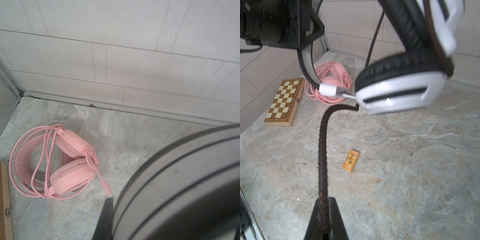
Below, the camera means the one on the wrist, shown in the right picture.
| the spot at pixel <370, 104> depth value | 7 inches |
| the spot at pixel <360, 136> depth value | 18 inches |
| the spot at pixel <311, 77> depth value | 9 inches |
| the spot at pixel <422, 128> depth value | 18 inches |
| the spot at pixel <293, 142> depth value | 18 inches |
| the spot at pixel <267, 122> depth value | 19 inches |
